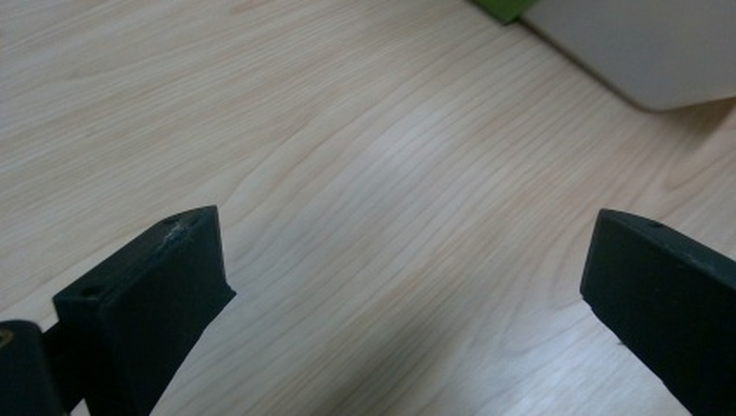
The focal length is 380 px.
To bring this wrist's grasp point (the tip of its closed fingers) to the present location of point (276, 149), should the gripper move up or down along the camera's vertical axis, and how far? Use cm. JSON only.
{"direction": "up", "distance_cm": 3.5}

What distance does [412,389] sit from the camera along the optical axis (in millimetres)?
134

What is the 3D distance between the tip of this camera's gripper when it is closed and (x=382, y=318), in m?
0.046

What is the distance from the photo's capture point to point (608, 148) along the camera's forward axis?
0.187 meters

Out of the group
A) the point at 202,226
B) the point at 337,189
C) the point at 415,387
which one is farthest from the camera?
the point at 337,189

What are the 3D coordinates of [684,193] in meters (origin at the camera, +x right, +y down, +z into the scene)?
(0.150, -0.007, 0.177)

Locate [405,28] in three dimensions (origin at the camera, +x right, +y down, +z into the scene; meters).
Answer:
(0.021, -0.104, 0.217)

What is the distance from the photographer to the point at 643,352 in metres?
0.073

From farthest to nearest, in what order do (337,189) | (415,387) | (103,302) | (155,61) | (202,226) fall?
(155,61) → (337,189) → (415,387) → (202,226) → (103,302)

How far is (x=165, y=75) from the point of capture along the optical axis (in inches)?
7.53

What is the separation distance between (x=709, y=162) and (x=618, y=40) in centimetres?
7.5

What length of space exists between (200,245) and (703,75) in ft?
0.708

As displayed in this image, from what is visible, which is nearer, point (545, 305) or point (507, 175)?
point (545, 305)

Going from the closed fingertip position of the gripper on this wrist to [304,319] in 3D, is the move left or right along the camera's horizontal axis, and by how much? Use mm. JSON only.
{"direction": "left", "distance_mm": 34}

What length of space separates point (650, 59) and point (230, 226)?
21.0cm

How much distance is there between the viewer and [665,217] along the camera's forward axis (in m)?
0.171

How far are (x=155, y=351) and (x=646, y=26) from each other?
0.225 meters

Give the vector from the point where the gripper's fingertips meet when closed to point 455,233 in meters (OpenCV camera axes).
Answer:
(0.028, 0.003, 0.048)

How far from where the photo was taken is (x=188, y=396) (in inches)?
5.07

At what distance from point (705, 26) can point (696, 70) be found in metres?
0.019

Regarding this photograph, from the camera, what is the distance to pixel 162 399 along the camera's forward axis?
0.418 feet

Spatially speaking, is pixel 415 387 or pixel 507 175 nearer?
pixel 415 387

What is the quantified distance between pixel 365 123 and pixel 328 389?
0.388 feet

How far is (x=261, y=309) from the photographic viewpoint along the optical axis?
143 mm

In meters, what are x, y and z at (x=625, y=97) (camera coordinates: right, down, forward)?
(0.138, -0.060, 0.201)

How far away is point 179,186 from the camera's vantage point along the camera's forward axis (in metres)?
0.164

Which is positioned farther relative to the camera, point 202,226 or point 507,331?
point 507,331
